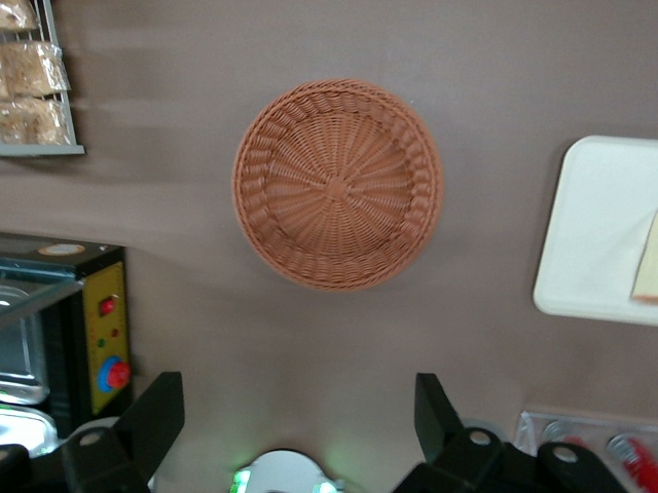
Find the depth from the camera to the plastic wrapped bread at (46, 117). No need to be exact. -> roughly 23in
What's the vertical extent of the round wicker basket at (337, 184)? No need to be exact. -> roughly 2in
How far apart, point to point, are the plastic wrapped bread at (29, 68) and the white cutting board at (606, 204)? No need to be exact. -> roughly 33in
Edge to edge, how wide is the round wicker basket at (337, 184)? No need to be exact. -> roughly 11in
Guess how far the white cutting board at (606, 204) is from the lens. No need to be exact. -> roughly 23in
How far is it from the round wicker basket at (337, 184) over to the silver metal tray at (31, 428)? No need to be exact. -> roughly 24in
